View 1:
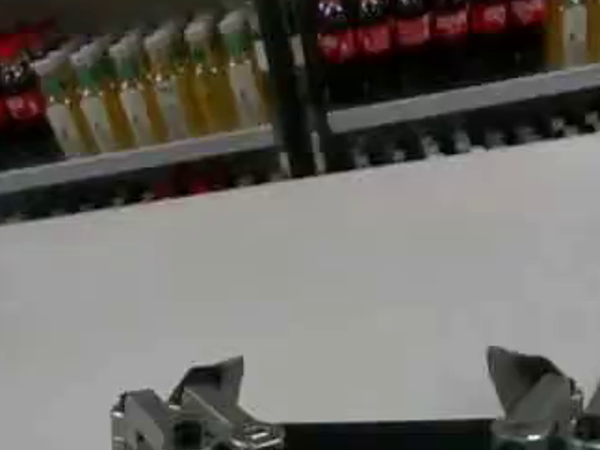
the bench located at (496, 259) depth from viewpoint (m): 0.458
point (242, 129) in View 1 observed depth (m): 1.212
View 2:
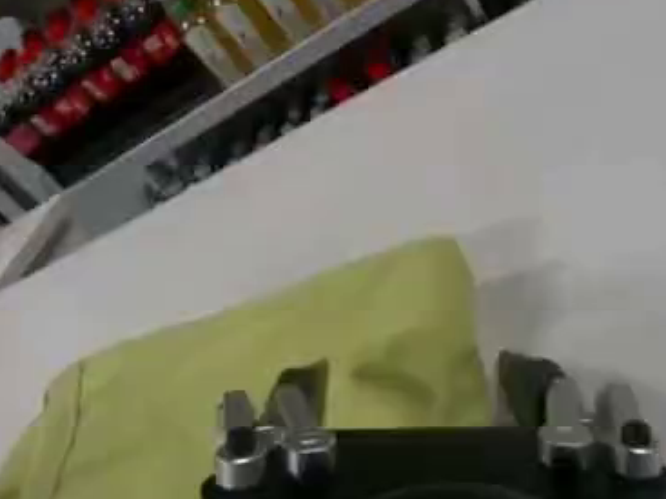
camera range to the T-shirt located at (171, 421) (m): 0.333
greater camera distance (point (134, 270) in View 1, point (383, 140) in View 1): point (383, 140) in View 1
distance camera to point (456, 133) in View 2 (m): 0.367
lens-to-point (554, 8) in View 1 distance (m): 1.099
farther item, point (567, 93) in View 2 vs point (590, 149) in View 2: point (567, 93) in View 2
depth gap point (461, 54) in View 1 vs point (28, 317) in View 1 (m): 0.617
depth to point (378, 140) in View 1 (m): 1.393
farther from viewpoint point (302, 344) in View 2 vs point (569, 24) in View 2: point (569, 24) in View 2
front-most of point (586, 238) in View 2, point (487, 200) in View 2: point (586, 238) in View 2
